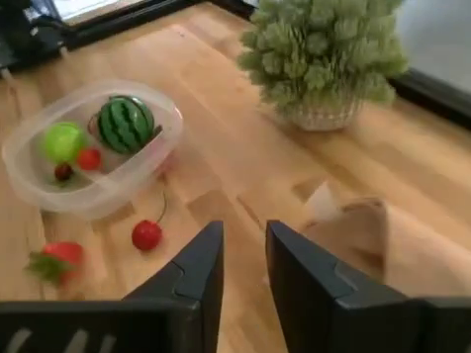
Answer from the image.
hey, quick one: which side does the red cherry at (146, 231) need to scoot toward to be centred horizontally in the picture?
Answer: right
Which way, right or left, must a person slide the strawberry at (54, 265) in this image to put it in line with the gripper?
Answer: right
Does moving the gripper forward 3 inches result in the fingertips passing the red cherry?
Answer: no
